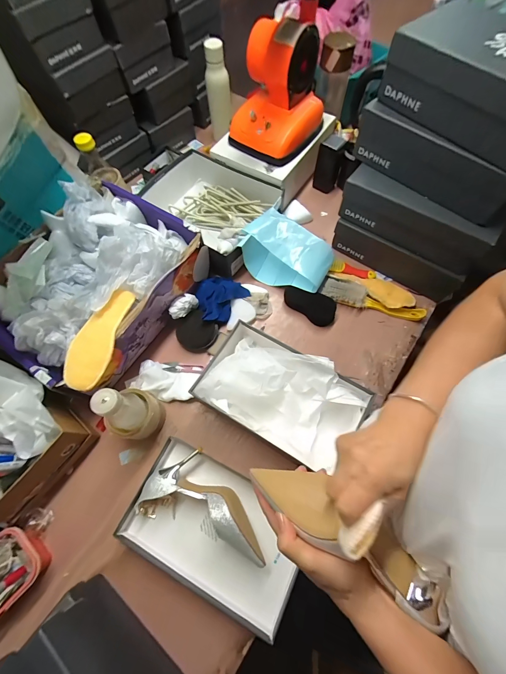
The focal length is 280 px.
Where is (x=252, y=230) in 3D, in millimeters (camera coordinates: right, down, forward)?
(-1, -243, 644)

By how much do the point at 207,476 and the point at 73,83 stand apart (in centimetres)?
88.0

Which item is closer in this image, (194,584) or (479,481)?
(479,481)

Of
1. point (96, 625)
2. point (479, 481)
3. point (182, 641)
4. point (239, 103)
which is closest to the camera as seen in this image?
point (479, 481)

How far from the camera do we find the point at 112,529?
529 millimetres

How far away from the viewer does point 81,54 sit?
0.602 meters

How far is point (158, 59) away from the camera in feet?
2.327

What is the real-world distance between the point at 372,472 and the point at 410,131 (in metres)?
0.563

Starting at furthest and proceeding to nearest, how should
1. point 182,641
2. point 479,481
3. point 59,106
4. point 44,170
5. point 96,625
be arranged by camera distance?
point 59,106, point 44,170, point 182,641, point 96,625, point 479,481

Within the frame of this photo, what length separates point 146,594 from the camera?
1.593 ft

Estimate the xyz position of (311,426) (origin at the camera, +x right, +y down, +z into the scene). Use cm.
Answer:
(11.2, 17.1, 53.9)

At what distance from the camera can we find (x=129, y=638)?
42.5 cm

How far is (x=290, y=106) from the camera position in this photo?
26.20 inches

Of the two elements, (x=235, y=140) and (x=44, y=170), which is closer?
(x=44, y=170)

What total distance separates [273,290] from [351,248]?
8.73 inches

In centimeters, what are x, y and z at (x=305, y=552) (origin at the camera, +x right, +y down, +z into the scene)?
(5.2, 21.2, 27.8)

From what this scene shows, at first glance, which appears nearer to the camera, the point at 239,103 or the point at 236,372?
the point at 236,372

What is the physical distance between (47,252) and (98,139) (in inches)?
14.59

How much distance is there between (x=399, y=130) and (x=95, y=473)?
877mm

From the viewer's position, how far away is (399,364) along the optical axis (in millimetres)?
615

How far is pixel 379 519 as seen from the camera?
253mm

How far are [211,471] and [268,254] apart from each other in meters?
0.476

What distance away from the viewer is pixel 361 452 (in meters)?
0.282
